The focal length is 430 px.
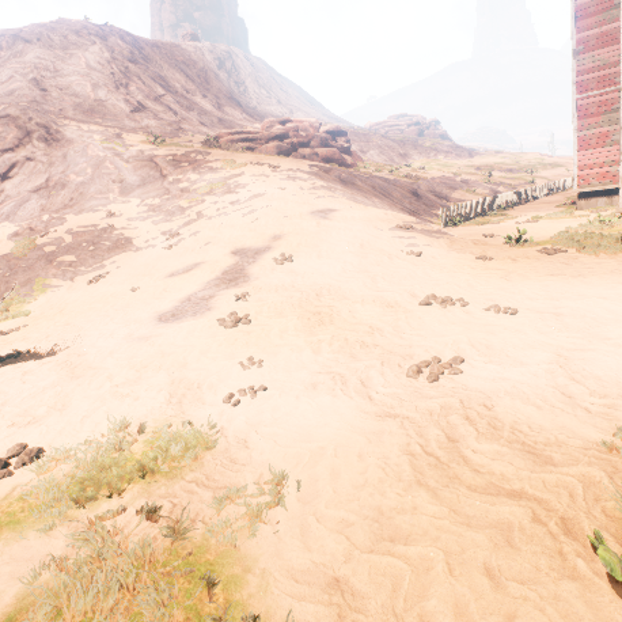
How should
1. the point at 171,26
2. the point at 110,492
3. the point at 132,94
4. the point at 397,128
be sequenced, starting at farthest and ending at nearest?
the point at 171,26, the point at 397,128, the point at 132,94, the point at 110,492

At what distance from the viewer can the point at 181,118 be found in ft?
123

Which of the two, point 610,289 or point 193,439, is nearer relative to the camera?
point 193,439

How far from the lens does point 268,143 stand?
108 feet

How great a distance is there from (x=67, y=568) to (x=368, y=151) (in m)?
55.7

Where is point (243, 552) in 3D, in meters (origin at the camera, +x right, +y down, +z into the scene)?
(-0.44, 1.56, 2.85)

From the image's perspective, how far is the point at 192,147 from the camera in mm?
25795

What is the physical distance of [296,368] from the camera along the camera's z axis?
580cm

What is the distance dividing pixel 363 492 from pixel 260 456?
1.06 metres

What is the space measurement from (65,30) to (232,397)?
4944cm

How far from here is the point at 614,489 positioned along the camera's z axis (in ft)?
9.70

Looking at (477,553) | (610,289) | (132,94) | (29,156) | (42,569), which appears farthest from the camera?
(132,94)

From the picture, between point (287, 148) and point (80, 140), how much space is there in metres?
14.0

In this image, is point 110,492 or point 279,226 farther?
point 279,226

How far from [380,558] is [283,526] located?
72 cm

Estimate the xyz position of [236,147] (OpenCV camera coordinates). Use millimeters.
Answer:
(-4730, -10432, 27143)

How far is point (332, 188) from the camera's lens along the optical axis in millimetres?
20611

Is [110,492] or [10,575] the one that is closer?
[10,575]

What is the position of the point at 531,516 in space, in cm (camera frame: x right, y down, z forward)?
(138, 129, 282)

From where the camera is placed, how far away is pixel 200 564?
109 inches

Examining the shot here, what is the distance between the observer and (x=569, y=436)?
359cm

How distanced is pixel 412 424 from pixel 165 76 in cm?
5883

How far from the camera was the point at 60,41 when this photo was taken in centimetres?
3787
